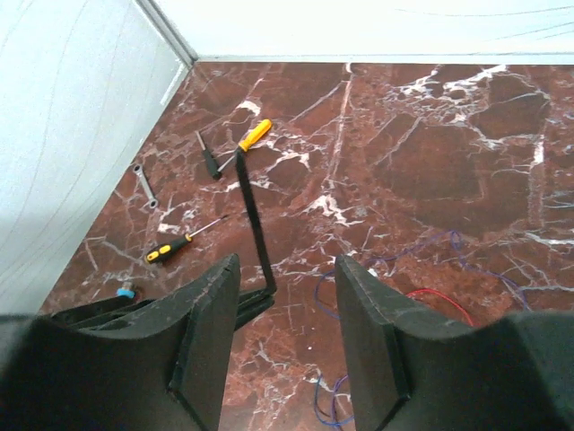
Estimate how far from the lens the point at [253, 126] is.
Approx. 26.6 in
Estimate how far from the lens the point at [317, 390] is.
Approx. 16.8 in
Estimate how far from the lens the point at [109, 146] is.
Approx. 30.7 in
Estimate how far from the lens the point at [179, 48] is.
Approx. 33.6 in
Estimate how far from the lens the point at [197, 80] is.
Approx. 32.1 in
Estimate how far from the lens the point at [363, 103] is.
Approx. 23.5 in
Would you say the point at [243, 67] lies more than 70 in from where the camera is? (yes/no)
No
